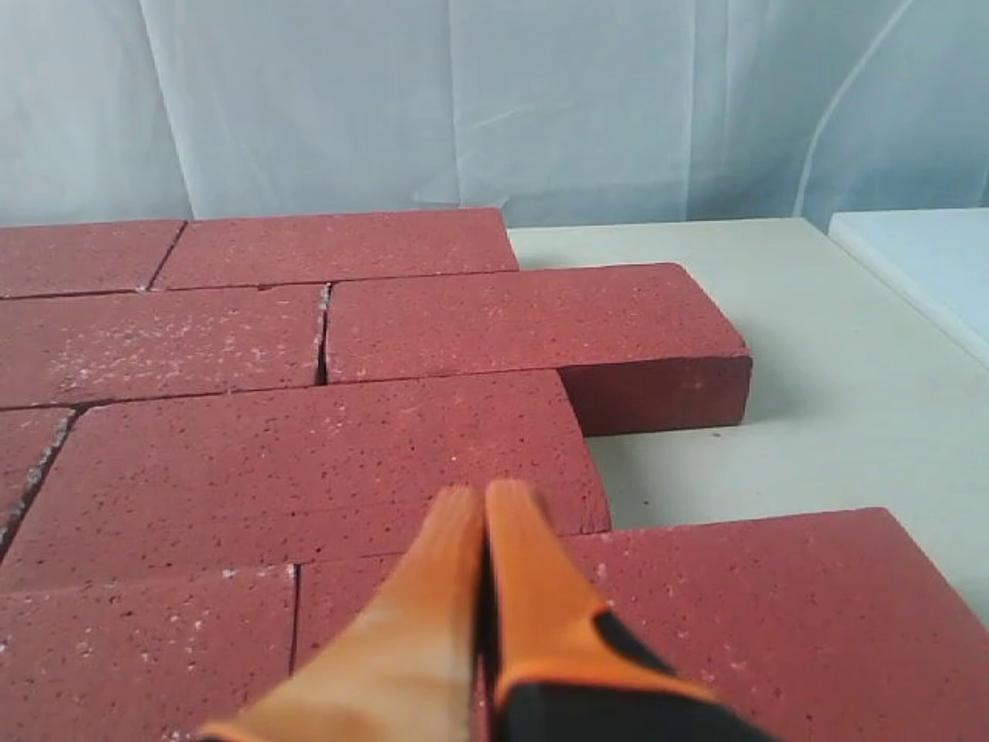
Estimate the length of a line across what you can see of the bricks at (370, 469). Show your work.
Real size ≈ 23.6 cm
Endpoints: (36, 500), (588, 449)
Size in pixels = √((588 - 36)² + (500 - 449)²) = 554 px
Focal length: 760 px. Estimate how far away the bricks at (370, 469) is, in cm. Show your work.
Distance from the camera = focal length × real size / size in pixels = 760 × 23.6 / 554 = 32.4 cm
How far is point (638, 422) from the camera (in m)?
0.436
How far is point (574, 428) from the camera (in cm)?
36.1
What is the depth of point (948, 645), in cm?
25.4
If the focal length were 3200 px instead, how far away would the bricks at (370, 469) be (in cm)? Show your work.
Distance from the camera = focal length × real size / size in pixels = 3200 × 23.6 / 554 = 136.3 cm
